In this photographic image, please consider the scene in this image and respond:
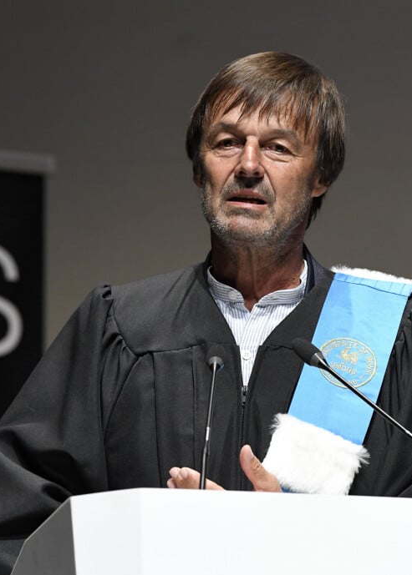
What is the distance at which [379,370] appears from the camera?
5706 millimetres

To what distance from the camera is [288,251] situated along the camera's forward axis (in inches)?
237

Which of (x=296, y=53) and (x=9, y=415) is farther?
(x=296, y=53)

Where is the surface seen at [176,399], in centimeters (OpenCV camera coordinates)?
(-6, 25, 561)

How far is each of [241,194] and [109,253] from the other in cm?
333

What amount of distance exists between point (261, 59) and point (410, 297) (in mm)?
672

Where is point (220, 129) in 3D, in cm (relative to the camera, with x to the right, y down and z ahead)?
(3, -37, 593)

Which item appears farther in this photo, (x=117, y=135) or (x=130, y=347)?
(x=117, y=135)

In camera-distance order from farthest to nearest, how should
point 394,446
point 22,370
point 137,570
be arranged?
point 22,370 → point 394,446 → point 137,570

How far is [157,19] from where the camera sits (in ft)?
30.5

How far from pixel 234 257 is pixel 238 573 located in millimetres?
2601

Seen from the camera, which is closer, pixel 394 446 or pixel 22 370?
pixel 394 446

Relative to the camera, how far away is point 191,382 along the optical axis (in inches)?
223

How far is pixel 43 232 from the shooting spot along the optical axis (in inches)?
344

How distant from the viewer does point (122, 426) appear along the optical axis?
18.4 ft

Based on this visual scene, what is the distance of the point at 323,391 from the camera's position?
5.72m

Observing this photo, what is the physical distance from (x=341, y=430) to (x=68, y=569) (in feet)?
7.67

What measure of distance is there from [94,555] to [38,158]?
568 cm

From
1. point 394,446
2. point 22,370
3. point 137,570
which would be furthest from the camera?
point 22,370

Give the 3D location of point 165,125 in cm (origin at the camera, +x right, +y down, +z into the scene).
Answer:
(-15, -59, 934)

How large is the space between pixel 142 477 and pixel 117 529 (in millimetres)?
2137

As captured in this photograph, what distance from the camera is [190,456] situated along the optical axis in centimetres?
547

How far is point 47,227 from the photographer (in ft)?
29.6
